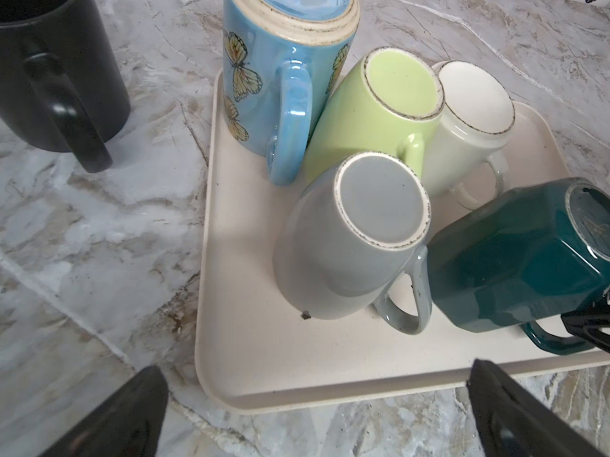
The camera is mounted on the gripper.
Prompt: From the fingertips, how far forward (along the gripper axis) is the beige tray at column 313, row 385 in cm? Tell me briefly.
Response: 6.7 cm more.

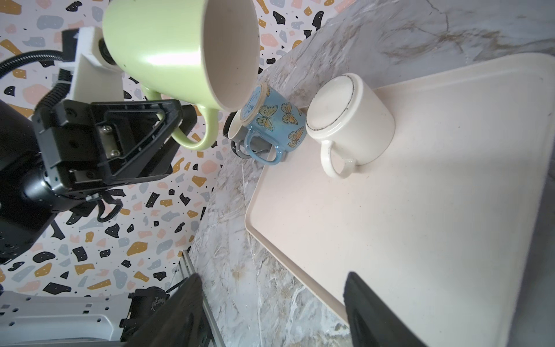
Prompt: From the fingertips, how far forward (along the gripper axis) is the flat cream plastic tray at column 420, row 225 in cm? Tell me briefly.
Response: 8.4 cm more.

